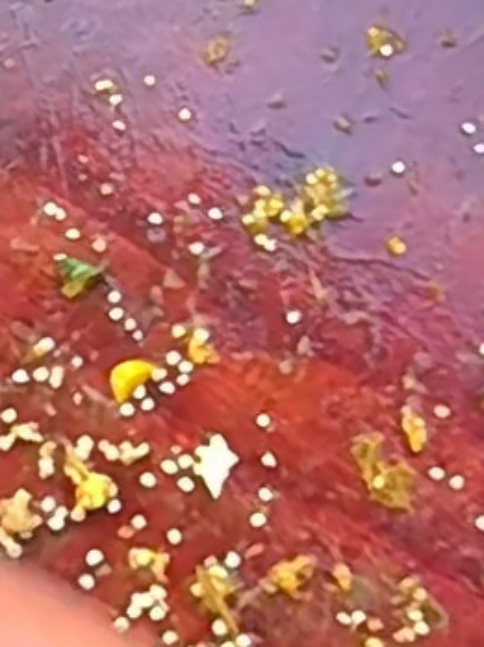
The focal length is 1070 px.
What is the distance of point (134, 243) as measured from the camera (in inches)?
15.30

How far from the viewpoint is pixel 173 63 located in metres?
0.41

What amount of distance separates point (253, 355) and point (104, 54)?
133mm

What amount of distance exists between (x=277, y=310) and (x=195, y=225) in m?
0.04

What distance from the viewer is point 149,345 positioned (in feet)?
1.24

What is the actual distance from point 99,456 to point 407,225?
0.14 m

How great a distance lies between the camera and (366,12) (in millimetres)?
434

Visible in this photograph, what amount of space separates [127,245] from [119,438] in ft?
0.23

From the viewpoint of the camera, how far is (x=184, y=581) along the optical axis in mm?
357

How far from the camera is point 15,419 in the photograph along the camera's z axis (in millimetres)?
364

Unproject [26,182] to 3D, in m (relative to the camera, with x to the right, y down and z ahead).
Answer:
(-0.080, -0.052, 0.390)

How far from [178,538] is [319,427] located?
62 millimetres

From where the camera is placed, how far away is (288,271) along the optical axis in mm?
394

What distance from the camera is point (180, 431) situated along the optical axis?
370 millimetres

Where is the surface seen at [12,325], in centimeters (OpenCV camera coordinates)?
(-8.1, 0.1, 37.4)

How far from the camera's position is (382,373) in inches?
15.19

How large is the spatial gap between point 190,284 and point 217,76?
0.09 metres

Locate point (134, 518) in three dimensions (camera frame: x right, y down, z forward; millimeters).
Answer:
(-36, 64, 360)
